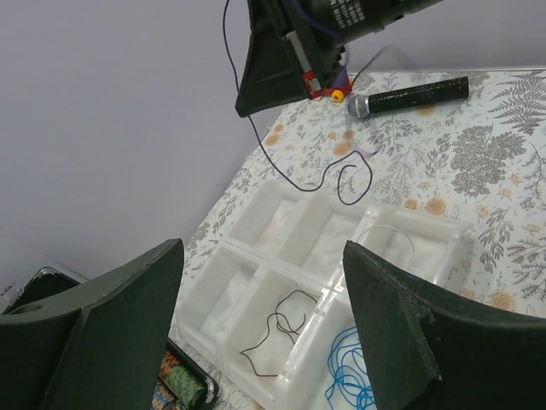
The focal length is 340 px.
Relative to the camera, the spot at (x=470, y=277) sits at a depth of 461mm.
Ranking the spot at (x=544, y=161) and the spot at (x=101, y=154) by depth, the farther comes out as the spot at (x=101, y=154).
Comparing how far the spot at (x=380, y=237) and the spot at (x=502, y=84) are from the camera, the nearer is the spot at (x=380, y=237).
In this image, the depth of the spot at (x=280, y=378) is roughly 423mm.
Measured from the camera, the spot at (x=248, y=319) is 516mm away.
